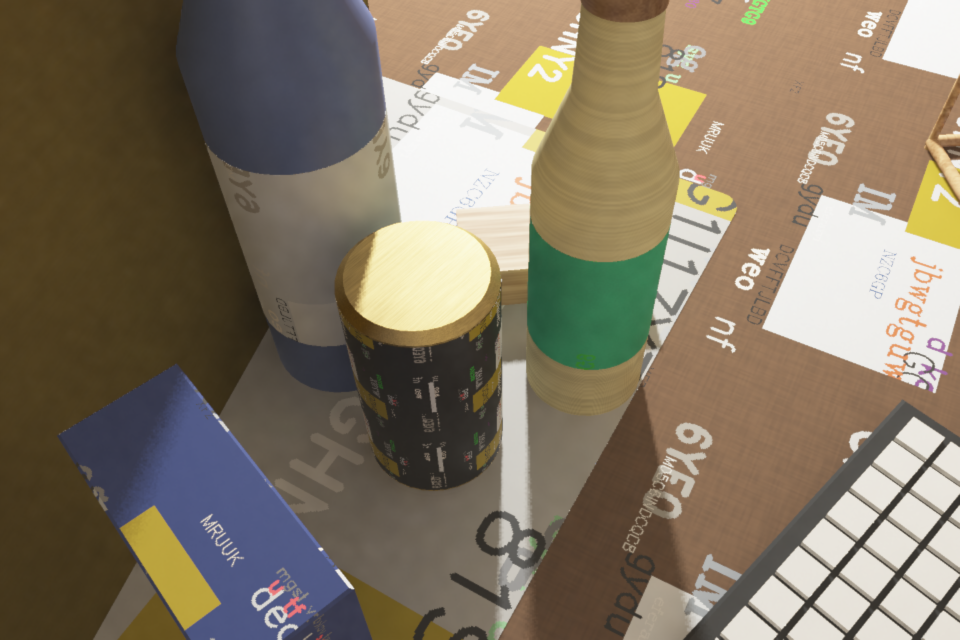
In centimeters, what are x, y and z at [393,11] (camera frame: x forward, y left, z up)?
(67.8, 6.7, 23.9)

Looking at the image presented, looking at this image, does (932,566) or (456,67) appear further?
(456,67)

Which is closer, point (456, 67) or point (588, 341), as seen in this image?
point (588, 341)

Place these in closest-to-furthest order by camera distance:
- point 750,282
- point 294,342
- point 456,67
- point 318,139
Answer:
point 318,139, point 294,342, point 750,282, point 456,67

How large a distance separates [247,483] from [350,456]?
0.211m

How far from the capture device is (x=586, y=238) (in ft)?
1.129

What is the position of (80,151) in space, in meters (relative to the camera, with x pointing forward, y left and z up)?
(0.306, 0.140, 0.059)

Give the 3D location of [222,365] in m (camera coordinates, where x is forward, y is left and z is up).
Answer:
(0.440, 0.130, -0.023)

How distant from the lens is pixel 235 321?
444mm

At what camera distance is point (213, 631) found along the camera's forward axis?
19.9 cm

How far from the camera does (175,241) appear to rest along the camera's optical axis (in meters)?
0.375

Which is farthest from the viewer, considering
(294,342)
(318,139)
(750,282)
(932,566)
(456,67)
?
(456,67)

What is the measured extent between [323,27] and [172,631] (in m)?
0.261

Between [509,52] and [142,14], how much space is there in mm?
360

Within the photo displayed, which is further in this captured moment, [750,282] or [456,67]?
[456,67]

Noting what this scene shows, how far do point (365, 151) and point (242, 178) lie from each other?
0.050 metres

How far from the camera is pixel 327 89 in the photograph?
0.316 metres

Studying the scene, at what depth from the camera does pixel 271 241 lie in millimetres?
370

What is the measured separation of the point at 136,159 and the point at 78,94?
4.2 cm

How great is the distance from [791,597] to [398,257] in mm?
215

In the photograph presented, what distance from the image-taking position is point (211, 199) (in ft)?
1.302

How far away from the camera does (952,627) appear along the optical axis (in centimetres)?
35.5

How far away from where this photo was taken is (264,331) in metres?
0.479
